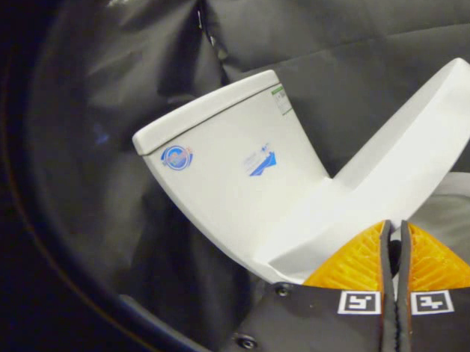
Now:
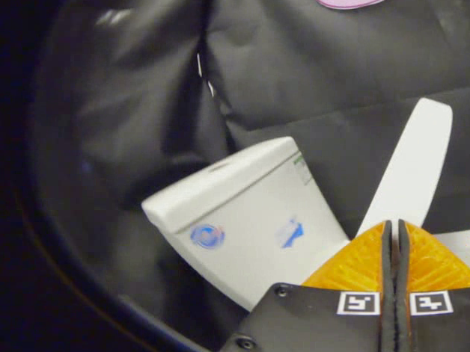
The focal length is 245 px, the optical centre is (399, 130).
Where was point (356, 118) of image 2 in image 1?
[344, 57]
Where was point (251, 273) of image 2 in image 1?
[213, 192]
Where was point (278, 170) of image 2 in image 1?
[254, 98]
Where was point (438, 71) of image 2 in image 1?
[426, 8]
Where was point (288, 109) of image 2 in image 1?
[278, 49]
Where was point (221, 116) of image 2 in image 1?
[219, 61]
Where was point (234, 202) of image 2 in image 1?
[205, 126]
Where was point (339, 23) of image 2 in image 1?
out of view
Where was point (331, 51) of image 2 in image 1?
out of view
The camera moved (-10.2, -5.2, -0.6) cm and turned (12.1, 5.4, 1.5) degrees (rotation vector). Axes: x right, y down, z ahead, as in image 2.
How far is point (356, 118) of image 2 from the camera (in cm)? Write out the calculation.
Same point in image 1: (344, 57)
Lens distortion: too large to triangulate
Estimated depth ≈ 66.4 cm
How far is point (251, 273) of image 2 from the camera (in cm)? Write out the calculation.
Same point in image 1: (213, 192)
Lens distortion: too large to triangulate
Estimated depth ≈ 23.0 cm
